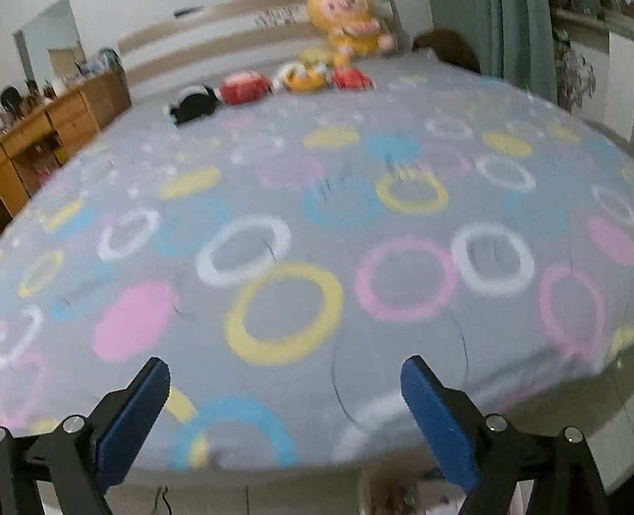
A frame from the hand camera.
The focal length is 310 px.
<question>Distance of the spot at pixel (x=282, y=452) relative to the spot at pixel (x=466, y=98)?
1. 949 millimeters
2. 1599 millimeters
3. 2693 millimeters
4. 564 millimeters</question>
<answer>1. 949 millimeters</answer>
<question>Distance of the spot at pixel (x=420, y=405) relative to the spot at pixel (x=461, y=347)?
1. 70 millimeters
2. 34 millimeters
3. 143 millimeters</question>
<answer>3. 143 millimeters</answer>
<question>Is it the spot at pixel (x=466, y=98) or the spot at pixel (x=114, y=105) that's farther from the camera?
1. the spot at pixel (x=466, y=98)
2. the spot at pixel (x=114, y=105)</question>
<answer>2. the spot at pixel (x=114, y=105)</answer>
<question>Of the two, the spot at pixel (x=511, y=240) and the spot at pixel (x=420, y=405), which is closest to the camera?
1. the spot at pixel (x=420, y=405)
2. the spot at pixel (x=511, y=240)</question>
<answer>1. the spot at pixel (x=420, y=405)</answer>
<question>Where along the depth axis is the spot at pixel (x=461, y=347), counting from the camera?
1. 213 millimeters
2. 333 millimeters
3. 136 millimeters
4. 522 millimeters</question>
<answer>1. 213 millimeters</answer>
